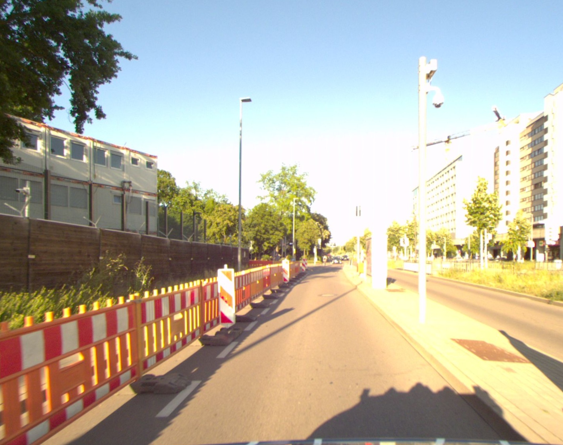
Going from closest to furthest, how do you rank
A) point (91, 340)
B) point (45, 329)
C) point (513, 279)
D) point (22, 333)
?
point (91, 340), point (22, 333), point (45, 329), point (513, 279)

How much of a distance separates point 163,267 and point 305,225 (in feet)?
197

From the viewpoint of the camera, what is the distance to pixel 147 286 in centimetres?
1202

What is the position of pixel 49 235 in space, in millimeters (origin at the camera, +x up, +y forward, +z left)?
(-357, 8981, 5251)

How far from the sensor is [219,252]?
22.4 meters

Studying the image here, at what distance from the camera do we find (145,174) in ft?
90.0

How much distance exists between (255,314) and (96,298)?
421 centimetres

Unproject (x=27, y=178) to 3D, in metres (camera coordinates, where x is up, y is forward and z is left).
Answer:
(2.21, 21.41, 13.44)

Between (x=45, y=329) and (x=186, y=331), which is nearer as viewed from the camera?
(x=186, y=331)

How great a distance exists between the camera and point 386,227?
4834 centimetres

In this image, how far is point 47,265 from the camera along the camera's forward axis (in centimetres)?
895

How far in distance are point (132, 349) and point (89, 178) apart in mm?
22594

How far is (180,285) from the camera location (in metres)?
14.1

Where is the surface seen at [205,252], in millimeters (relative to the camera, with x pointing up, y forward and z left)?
(-1728, 20142, 3967)

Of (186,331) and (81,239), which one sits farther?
(81,239)

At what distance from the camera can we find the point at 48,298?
26.8 feet

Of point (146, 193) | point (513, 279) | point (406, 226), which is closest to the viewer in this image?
point (513, 279)

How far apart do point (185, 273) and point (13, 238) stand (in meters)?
9.54

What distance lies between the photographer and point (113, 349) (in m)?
3.89

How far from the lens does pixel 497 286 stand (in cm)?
1374

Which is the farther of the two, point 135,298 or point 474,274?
point 474,274

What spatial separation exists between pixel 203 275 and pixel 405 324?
1204 cm

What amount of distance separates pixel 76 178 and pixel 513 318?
2400 centimetres
